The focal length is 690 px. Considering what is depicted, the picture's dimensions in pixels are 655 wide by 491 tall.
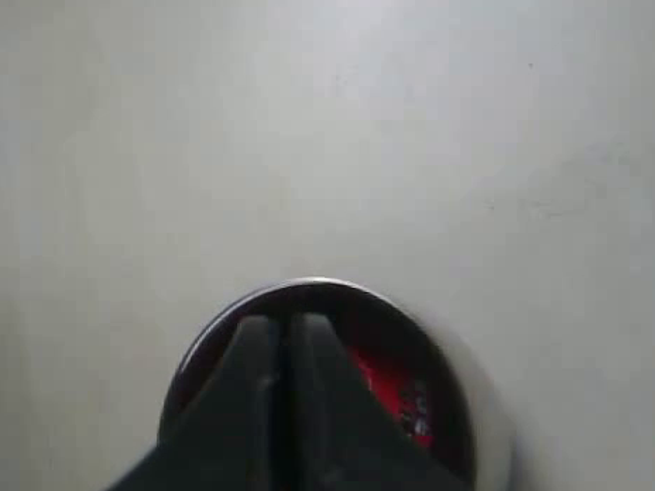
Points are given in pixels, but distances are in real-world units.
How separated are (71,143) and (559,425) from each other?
20.8 cm

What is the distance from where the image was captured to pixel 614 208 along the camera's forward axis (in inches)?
8.49

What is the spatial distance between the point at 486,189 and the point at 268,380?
0.151 metres

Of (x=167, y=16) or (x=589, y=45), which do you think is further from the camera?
(x=167, y=16)

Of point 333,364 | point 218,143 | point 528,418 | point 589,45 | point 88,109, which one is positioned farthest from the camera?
point 88,109

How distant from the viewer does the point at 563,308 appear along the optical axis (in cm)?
21.3

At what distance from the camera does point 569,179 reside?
0.726ft

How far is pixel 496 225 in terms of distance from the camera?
0.224 metres

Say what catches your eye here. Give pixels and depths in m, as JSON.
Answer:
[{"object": "cup", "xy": [305, 285], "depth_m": 0.156}]

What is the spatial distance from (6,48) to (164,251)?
13.7 cm

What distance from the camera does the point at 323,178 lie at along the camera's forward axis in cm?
24.5

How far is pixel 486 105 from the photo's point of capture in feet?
0.770

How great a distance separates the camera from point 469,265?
0.224m

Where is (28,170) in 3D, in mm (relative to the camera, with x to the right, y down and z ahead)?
(-125, -31, 285)

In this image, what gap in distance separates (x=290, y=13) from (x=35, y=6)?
5.05 inches

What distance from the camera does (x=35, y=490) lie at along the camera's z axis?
24.7 centimetres

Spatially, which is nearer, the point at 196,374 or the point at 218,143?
the point at 196,374

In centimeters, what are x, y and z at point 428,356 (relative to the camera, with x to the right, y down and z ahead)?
(2.1, 2.3, 15.0)
